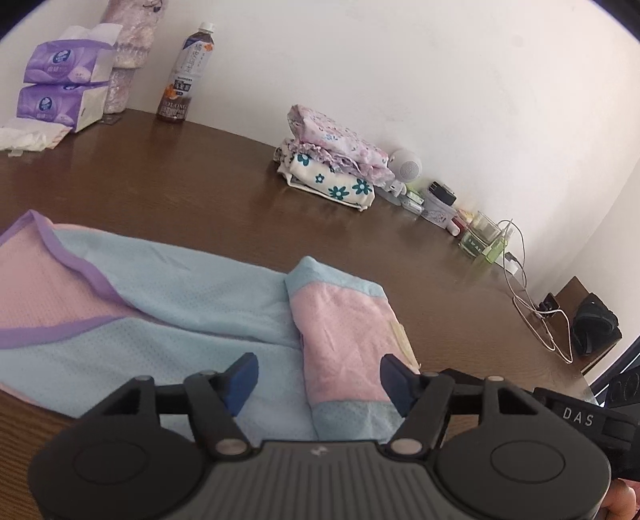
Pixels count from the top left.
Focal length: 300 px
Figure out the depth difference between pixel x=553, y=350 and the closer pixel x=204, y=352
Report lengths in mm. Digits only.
388
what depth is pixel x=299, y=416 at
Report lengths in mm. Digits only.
166
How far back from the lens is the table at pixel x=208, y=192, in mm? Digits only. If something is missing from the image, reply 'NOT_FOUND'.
321
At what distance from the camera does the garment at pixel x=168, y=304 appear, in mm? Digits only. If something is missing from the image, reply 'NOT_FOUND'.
178
